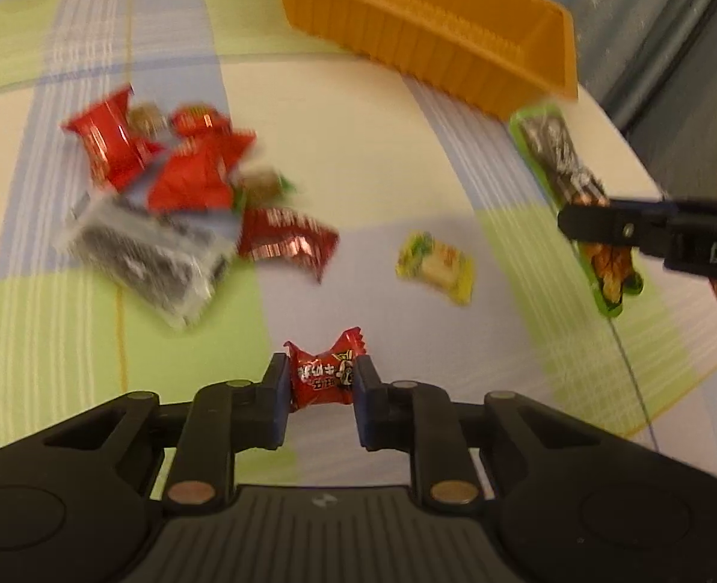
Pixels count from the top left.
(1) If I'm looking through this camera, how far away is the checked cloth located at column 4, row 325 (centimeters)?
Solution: 18
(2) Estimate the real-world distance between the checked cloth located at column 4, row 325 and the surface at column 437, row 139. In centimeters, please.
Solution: 31
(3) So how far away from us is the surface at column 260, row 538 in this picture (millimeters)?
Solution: 53
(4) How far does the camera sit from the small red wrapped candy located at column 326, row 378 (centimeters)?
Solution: 15
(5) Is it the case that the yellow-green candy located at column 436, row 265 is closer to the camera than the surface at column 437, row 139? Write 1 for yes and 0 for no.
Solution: 1
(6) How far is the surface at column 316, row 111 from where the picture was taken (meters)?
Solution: 0.30
